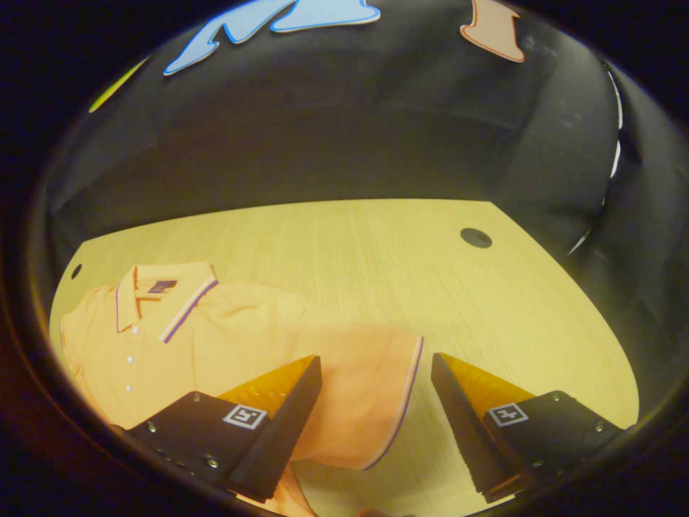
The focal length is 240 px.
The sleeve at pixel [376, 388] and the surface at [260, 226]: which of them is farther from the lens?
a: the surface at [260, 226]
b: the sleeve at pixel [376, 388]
a: the surface at [260, 226]
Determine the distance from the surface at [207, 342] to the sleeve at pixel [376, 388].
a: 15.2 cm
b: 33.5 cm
a: 15.2 cm
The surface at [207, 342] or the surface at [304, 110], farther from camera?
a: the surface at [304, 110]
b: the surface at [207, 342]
a: the surface at [304, 110]
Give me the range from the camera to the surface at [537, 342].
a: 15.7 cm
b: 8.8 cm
a: 15.7 cm
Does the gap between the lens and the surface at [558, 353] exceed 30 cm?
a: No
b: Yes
a: No
